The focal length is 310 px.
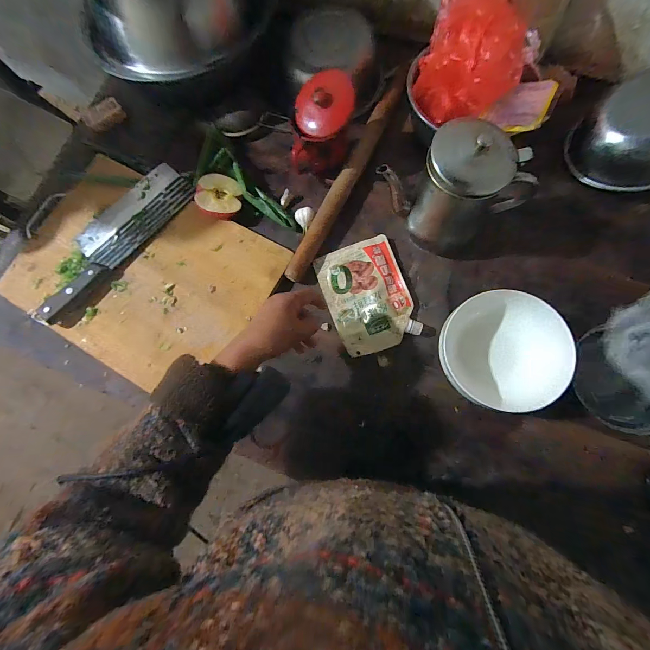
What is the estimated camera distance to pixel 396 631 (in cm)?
10.1

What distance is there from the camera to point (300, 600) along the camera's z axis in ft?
0.349

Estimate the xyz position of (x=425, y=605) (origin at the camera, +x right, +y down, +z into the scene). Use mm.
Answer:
(36, 100, 111)

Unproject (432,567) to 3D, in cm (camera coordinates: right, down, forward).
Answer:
(4.4, 10.0, 12.8)

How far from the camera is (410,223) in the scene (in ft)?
1.530

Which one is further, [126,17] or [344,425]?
[126,17]

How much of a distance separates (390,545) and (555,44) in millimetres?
776

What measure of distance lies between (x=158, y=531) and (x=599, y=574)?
1.757ft

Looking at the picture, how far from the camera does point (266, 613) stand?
0.102m

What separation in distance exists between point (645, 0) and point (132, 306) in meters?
0.912

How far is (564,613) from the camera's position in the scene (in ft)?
0.430

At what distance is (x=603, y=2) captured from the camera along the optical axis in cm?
47.5

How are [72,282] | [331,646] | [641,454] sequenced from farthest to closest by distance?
[72,282], [641,454], [331,646]

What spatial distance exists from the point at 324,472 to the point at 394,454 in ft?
0.340

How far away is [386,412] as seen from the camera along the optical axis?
459 millimetres

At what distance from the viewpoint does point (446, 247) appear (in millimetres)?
478

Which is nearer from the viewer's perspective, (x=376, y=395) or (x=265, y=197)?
(x=376, y=395)

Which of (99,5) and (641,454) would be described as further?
(99,5)

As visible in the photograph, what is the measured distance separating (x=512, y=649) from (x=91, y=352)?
583 mm

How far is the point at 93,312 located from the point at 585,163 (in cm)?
84.9

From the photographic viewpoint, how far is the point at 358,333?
0.472 metres

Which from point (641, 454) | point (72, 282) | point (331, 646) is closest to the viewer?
point (331, 646)

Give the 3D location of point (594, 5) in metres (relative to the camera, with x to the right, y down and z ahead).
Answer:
(0.418, -0.495, 0.479)
